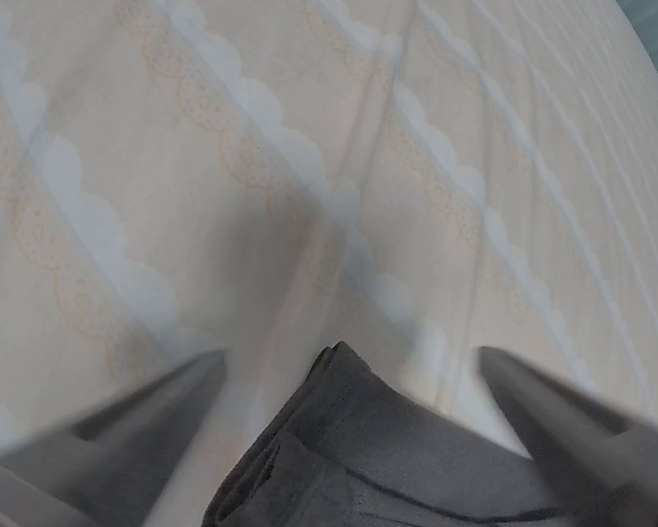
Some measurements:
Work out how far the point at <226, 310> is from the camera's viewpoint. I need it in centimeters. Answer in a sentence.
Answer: The distance from the camera to the point at <226, 310> is 11 cm.
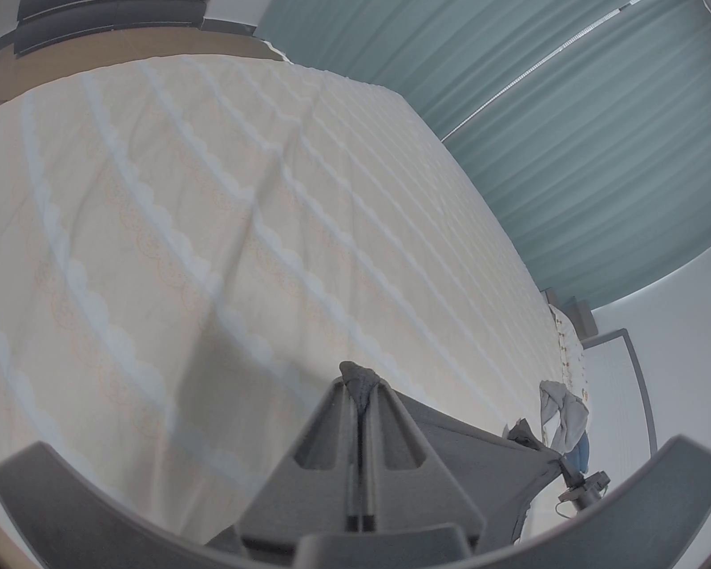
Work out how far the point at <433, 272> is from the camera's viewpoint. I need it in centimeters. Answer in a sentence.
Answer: The distance from the camera to the point at <433, 272> is 37 cm.
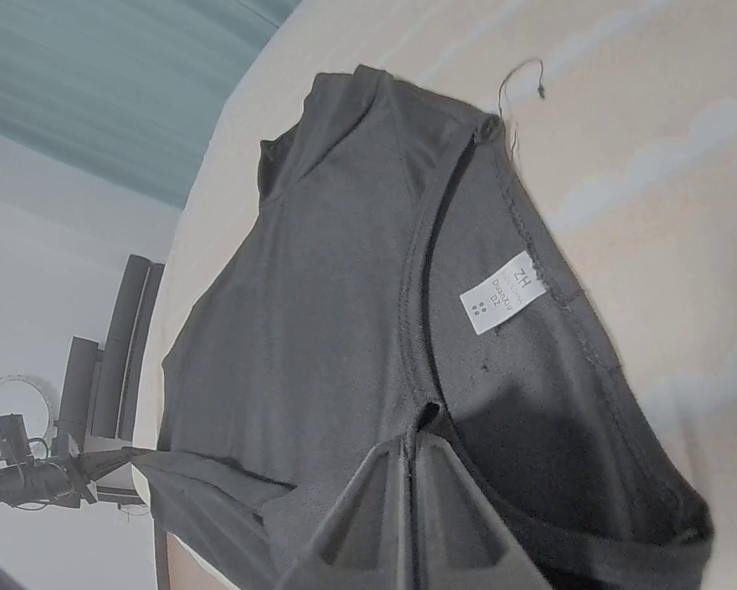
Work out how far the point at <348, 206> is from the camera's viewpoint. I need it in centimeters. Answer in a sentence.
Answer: The distance from the camera to the point at <348, 206> is 22 cm.
